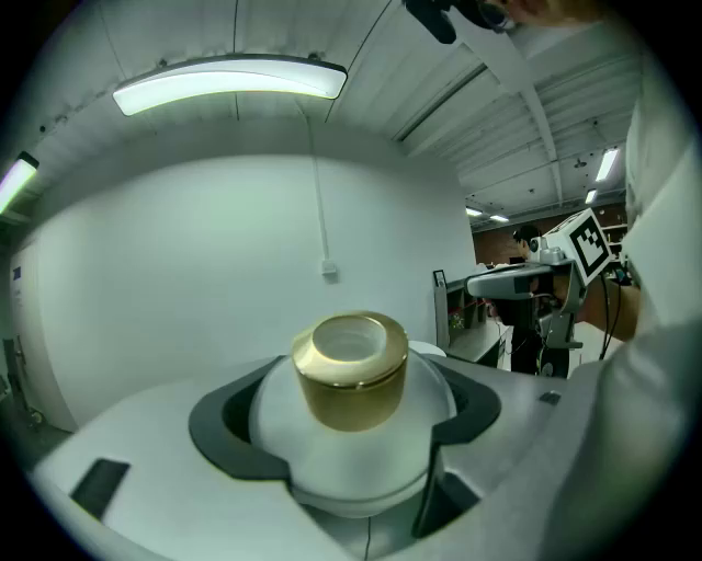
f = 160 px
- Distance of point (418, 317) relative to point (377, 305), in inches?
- 18.2 in.
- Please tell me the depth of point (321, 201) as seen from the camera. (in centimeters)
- 107.7 cm.
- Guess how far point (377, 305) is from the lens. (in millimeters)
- 1236 mm.
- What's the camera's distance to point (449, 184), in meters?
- 1.736 m.
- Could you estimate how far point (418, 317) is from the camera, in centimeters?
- 141.0 cm.
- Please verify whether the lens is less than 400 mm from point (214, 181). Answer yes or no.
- No.
